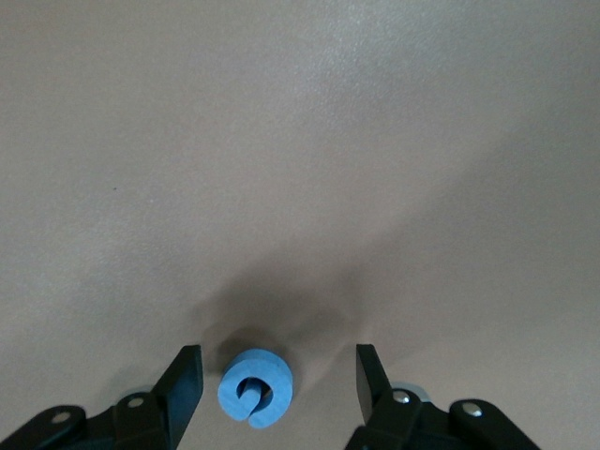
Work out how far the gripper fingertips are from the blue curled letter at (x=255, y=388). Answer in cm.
1.6 centimeters.

